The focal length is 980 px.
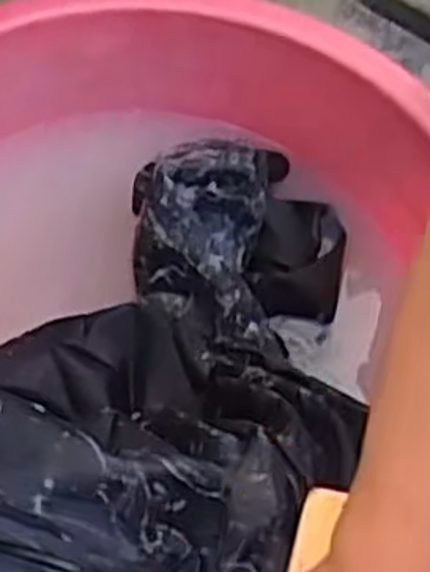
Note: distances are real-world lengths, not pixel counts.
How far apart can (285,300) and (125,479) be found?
30.7 cm

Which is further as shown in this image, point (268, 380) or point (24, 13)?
point (24, 13)

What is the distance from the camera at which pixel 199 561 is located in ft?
1.71

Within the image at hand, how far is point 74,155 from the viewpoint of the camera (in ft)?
2.86

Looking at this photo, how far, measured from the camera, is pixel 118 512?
510 mm

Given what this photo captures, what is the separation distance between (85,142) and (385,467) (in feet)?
1.73

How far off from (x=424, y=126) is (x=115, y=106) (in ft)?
0.87

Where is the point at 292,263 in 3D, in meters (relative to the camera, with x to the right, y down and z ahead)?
(0.060, -0.018, 0.791)

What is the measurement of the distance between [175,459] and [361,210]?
18.41 inches

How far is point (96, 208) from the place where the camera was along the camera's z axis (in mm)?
887

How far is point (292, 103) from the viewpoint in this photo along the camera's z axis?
85.4 centimetres

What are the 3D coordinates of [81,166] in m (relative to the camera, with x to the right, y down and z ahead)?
(-0.120, -0.108, 0.871)

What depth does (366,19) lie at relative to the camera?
1050 millimetres

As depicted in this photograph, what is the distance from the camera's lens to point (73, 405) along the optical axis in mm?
606

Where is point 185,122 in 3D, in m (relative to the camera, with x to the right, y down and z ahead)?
(-0.028, -0.149, 0.886)

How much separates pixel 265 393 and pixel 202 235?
0.14 meters

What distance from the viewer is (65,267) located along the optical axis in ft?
2.92

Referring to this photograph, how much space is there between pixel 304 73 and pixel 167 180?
19.4 cm

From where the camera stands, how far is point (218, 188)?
2.448 ft
